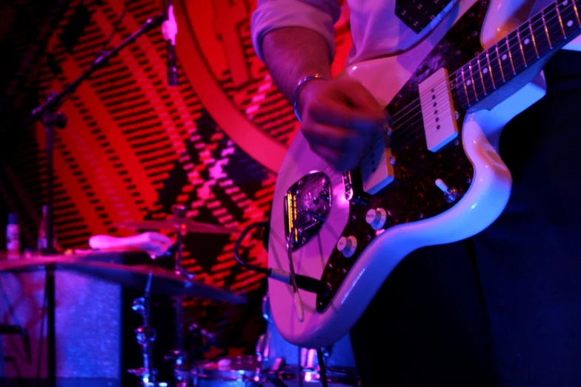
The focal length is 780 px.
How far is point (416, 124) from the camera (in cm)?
95.9
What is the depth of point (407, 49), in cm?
102.2
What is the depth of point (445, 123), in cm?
91.1
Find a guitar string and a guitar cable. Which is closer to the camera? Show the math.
Guitar string: pixel (454, 93), depth ≈ 91.3 cm
Guitar cable: pixel (277, 273), depth ≈ 109.0 cm
Compare the depths: 91.3 < 109.0
Closer to the camera: guitar string
